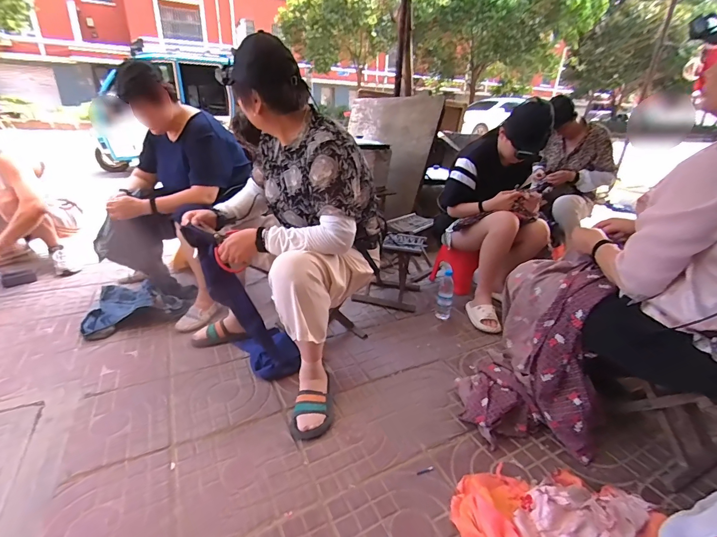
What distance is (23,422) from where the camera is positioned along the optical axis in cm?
104.9

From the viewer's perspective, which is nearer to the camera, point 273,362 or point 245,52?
point 245,52

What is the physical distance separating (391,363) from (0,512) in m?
1.106

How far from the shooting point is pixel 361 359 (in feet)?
4.565

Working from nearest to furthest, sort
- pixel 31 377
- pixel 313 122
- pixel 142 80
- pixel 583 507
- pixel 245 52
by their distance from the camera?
pixel 583 507, pixel 245 52, pixel 313 122, pixel 31 377, pixel 142 80

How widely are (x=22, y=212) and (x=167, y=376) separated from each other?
3.619 ft

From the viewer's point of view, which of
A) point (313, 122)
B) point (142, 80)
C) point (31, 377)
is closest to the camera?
point (313, 122)

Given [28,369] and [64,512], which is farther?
[28,369]

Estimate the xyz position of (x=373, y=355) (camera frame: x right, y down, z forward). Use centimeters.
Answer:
(5.7, 34.2, 140.5)

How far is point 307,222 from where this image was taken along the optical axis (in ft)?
3.654

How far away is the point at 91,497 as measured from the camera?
854 mm

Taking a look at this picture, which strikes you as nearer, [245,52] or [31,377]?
[245,52]

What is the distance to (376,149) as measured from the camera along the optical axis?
203.4 cm

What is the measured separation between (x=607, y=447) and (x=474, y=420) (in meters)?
0.354

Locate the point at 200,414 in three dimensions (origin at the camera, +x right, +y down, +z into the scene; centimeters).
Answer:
(-49.0, 45.3, 111.6)

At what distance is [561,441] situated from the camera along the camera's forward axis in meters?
1.019

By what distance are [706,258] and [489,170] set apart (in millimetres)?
991

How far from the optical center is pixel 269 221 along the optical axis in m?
1.369

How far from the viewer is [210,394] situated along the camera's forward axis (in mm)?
1195

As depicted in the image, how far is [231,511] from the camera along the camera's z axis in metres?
0.838

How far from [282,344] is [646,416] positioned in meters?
1.176

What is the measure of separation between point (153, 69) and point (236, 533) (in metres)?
1.536

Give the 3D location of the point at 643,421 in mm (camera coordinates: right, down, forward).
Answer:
(821, 439, 1033)
